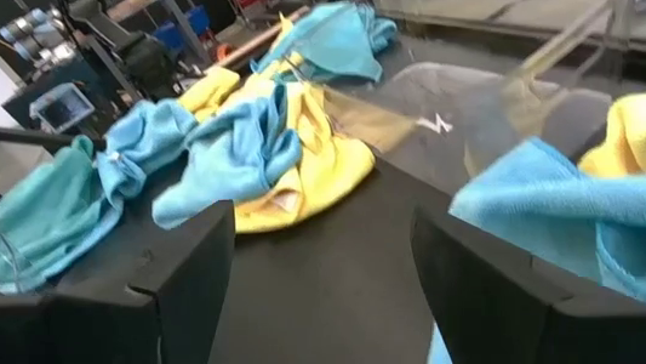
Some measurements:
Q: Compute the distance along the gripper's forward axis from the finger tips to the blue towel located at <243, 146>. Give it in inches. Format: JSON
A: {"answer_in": 12.0}
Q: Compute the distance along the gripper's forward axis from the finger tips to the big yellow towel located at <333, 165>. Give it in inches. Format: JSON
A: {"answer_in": 9.6}
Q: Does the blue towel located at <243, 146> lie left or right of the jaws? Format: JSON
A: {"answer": "left"}
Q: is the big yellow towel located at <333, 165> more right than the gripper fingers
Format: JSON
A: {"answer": true}
